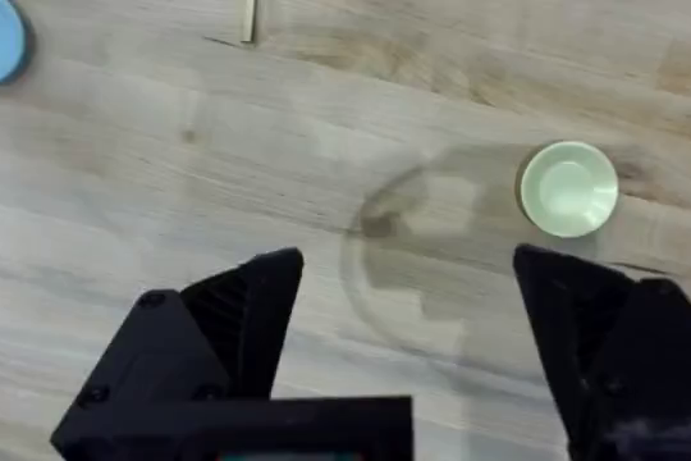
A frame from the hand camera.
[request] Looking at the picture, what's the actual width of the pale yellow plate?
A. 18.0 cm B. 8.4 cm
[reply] B. 8.4 cm
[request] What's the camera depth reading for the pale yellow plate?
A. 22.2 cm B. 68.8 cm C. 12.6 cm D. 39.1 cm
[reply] D. 39.1 cm
